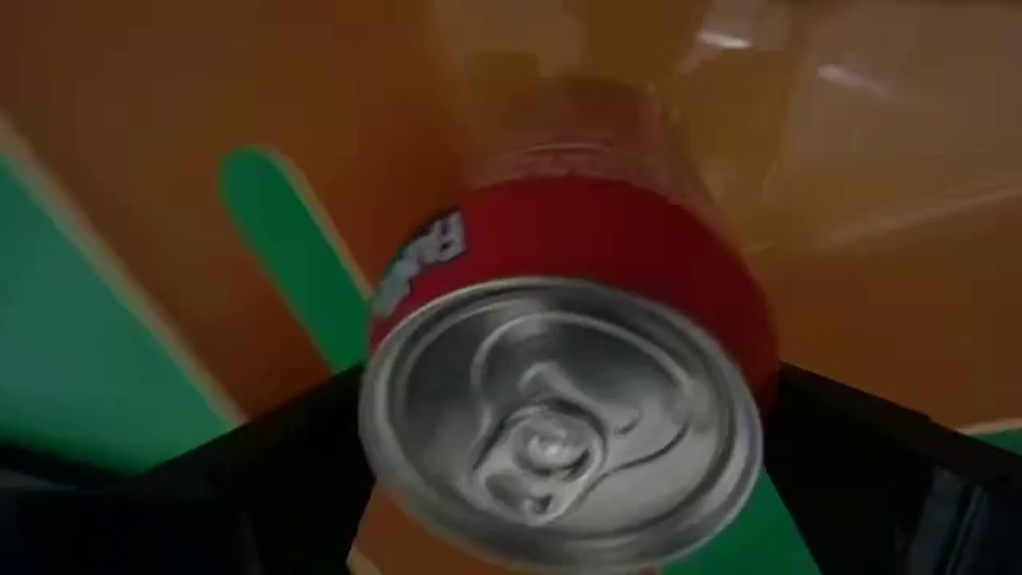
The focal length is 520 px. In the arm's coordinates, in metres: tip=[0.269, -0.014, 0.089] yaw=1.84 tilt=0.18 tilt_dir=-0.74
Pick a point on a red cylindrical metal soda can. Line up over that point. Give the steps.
Red cylindrical metal soda can: at (569, 345)
Where the gripper would land: (562, 382)
Gap right in the image ≈ 0.003 m
Gap up in the image ≈ 0.025 m
Image right, in the arm's axes = (cos(yaw), sin(yaw)) = (cos(1.84), sin(1.84)) = (-0.266, 0.964)
Image up, in the arm's axes = (-sin(yaw), cos(yaw)) = (-0.964, -0.266)
Move = gap right × image right + gap up × image up = 0.003 × (-0.266, 0.964) + 0.025 × (-0.964, -0.266) = (-0.025, -0.004) m
New position = tip + move = (0.269, -0.014) + (-0.025, -0.004) = (0.244, -0.018) m
Distance to move = √((-0.025)² + (-0.004)²) = 0.025 m
Lined up before the move (within 0.02 m)? 0.025 ≥ 0.02, so no
